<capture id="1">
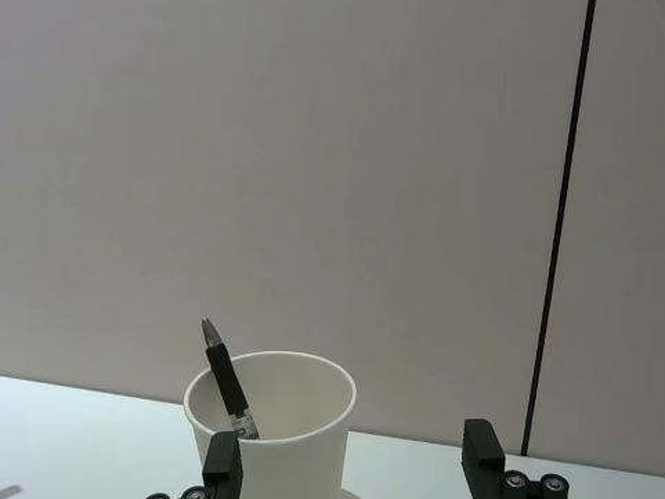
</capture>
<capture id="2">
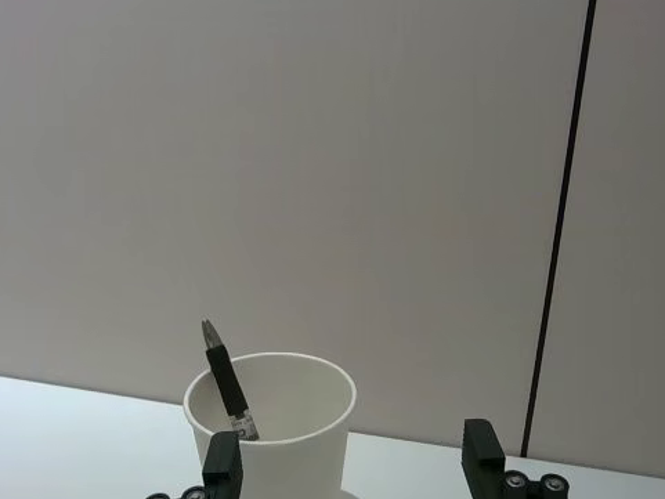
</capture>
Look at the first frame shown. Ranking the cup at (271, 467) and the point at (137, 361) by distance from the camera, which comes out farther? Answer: The point at (137, 361).
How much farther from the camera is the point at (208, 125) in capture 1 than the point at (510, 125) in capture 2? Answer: 2.0 in.
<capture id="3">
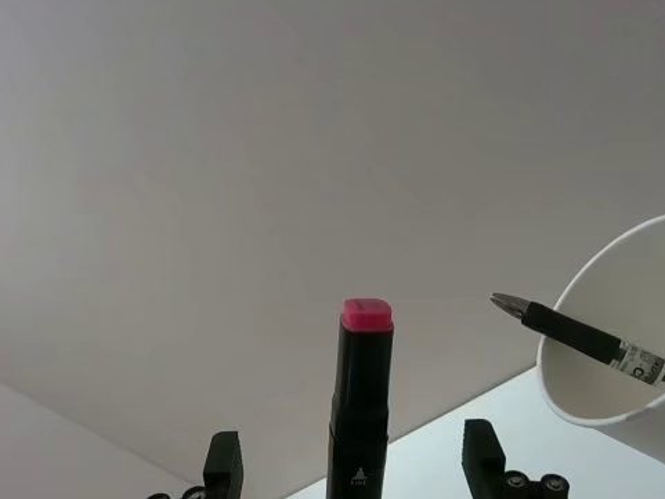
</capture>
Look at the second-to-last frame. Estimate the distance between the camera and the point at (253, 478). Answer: 9.7 in.
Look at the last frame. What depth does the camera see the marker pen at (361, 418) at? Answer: 5.6 in.
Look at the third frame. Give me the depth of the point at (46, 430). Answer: 29.9 in.
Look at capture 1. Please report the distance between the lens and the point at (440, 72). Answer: 13.4 in.
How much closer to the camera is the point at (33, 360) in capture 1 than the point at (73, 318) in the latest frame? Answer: 3.9 in.
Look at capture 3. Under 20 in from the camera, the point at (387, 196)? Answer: Yes.
